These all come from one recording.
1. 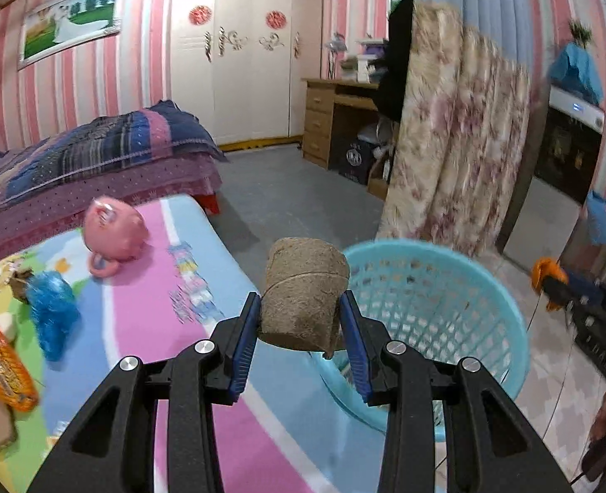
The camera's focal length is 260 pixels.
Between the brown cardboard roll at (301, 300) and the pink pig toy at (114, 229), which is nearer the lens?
The brown cardboard roll.
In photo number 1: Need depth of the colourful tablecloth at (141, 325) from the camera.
21.0 centimetres.
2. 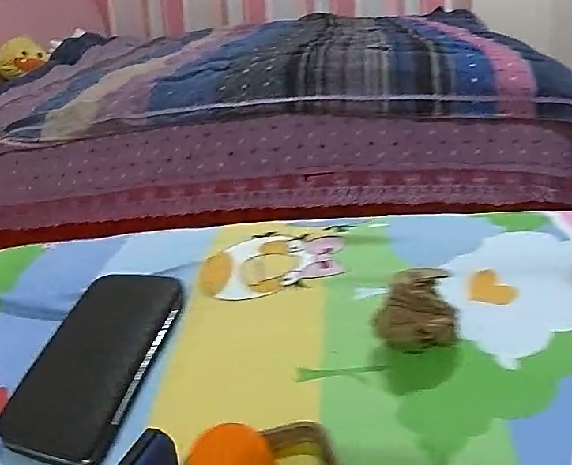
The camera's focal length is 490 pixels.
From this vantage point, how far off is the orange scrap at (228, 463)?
19.9 centimetres.
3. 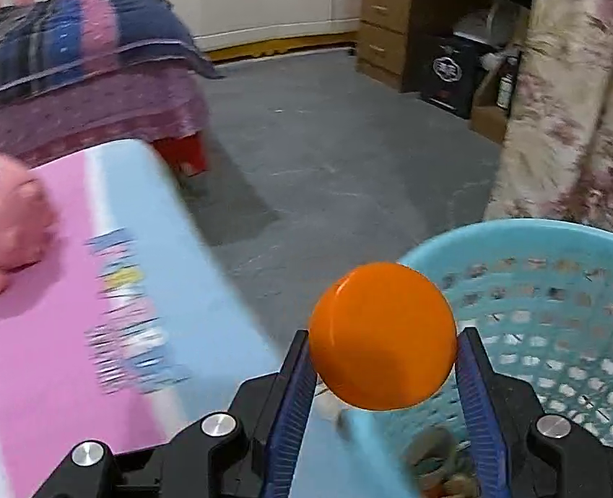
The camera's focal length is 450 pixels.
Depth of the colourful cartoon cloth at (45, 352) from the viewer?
21.8 centimetres.
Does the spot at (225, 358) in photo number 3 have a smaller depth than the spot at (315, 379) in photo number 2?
Yes.
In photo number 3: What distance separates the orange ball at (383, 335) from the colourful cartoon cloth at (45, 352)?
20.3 centimetres.
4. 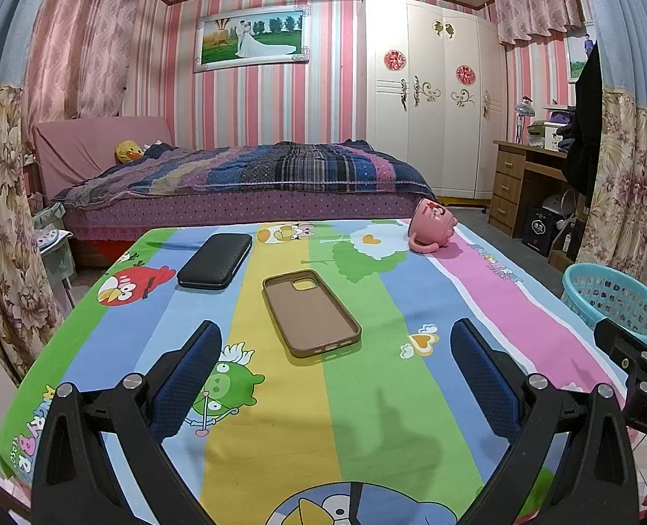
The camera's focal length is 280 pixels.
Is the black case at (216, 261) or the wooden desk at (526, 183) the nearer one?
The black case.
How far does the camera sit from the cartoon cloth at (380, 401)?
21.1 centimetres.
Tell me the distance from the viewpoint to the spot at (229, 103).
267.2 centimetres.
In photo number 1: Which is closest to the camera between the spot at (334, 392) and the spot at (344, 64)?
The spot at (334, 392).
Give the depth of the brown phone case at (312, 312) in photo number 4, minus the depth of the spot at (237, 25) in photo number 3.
-193.2 centimetres.
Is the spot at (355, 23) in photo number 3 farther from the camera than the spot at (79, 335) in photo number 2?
Yes.
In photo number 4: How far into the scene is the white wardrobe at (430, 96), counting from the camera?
218.6 centimetres.
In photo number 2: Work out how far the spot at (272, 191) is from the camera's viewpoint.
108.9 centimetres.
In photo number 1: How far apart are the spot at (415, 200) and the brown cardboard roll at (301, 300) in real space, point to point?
66.4 centimetres.
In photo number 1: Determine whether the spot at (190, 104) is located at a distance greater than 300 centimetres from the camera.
No.
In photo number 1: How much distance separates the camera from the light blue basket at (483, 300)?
27.1 centimetres.
